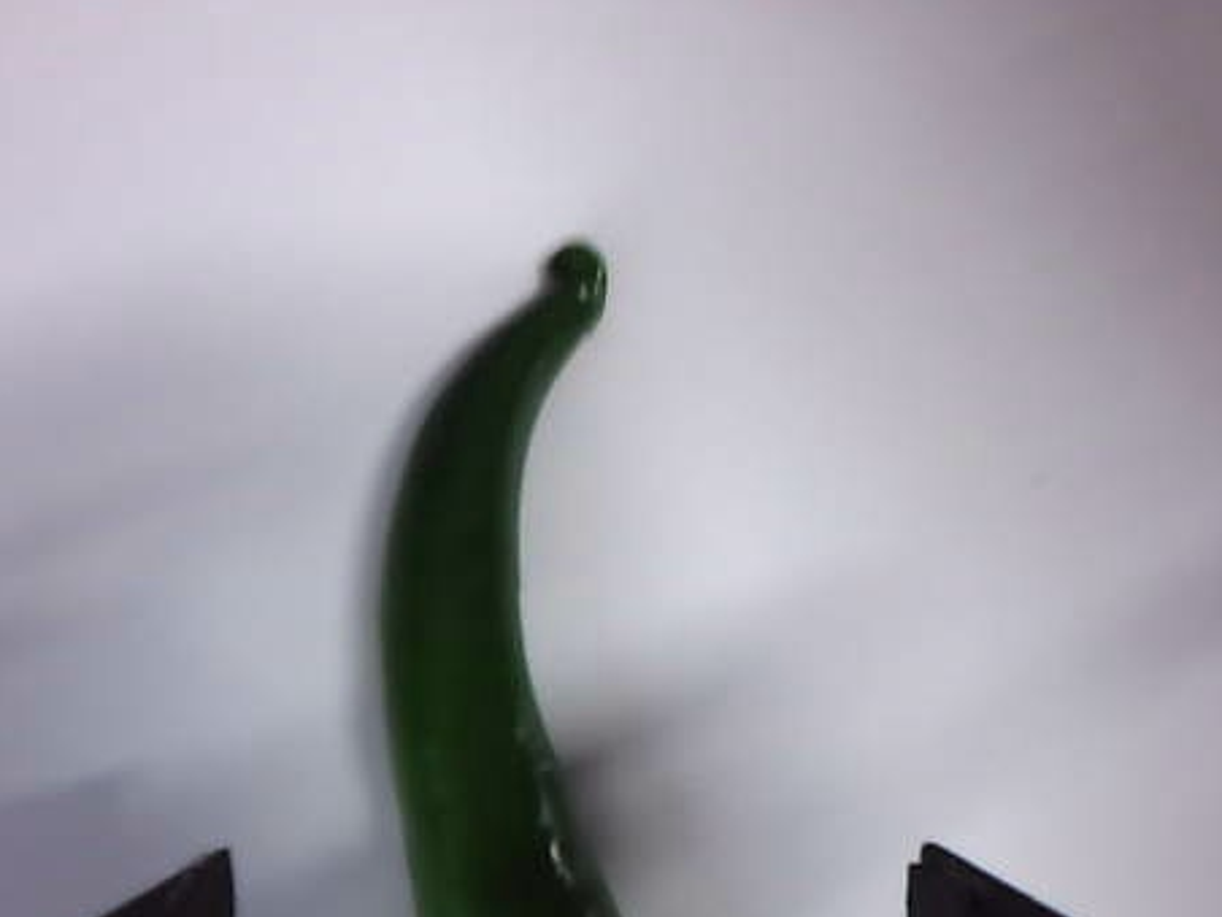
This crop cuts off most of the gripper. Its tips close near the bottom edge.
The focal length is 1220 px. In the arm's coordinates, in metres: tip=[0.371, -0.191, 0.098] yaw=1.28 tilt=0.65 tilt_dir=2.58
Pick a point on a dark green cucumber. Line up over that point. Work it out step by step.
Dark green cucumber: at (504, 834)
Where the gripper would land: (515, 912)
Error right in the picture ≈ -0.001 m
Error up in the picture ≈ 0.011 m
Picture right, in the arm's axes = (cos(yaw), sin(yaw)) = (cos(1.28), sin(1.28)) = (0.287, 0.958)
Picture up, in the arm's axes = (-sin(yaw), cos(yaw)) = (-0.958, 0.287)
Move = error right · picture right + error up · picture up = -0.001 · (0.287, 0.958) + 0.011 · (-0.958, 0.287) = (-0.011, 0.002) m
Goal = tip + move = (0.371, -0.191) + (-0.011, 0.002) = (0.360, -0.189) m
Length of the move = √((-0.011)² + 0.002²) = 0.011 m
Already lined up (within 0.02 m)? 0.011 < 0.02, so yes
